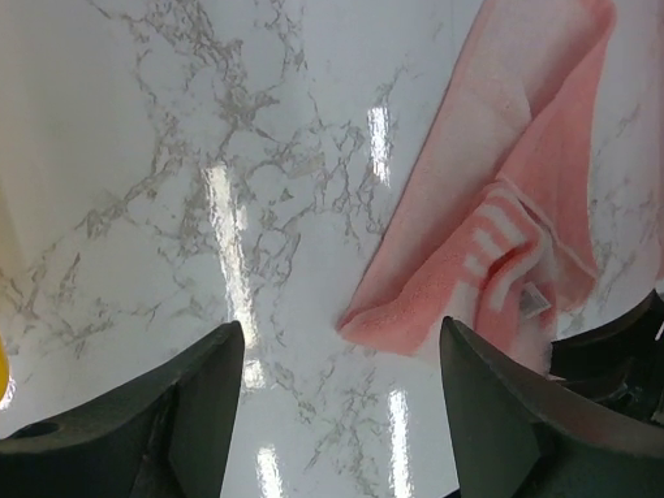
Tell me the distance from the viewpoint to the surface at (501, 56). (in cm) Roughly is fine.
35

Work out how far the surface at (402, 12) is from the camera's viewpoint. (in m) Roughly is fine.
0.31

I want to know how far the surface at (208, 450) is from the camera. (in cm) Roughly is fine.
11

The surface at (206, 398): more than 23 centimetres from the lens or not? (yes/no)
No

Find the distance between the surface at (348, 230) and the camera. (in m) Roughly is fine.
0.32

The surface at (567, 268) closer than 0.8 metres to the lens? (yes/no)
Yes

